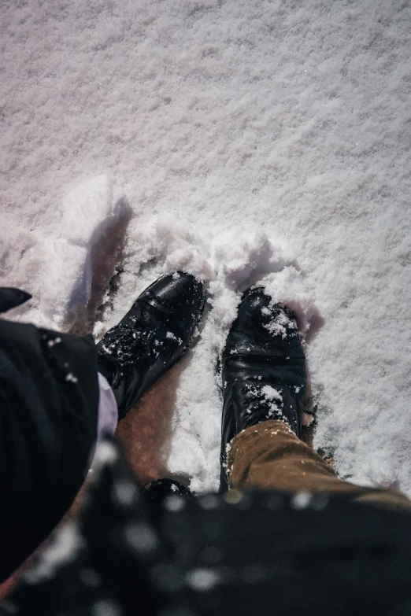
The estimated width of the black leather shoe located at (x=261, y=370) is 10.2 centimeters.
